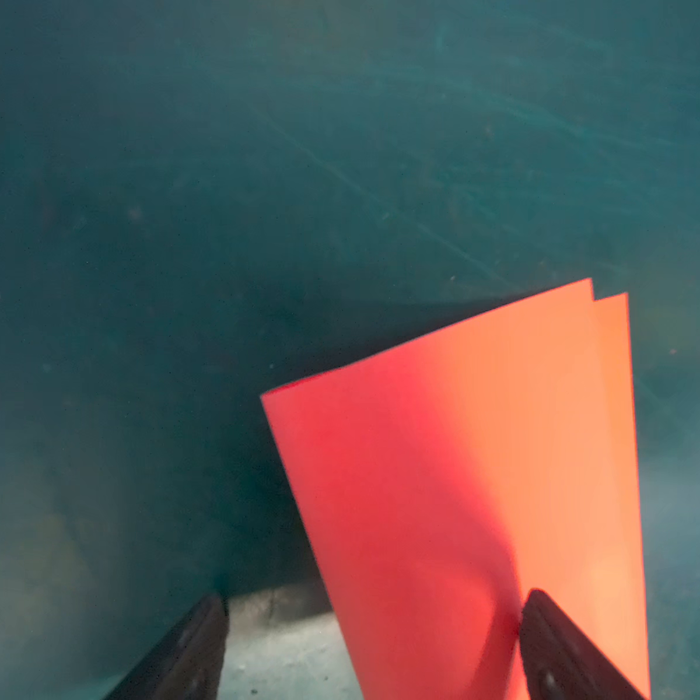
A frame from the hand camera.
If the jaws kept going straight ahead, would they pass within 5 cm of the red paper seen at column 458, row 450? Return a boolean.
true
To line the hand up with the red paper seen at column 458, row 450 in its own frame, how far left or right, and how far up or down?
right 21 mm; up 30 mm
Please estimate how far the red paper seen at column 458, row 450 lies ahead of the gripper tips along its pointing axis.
13 mm
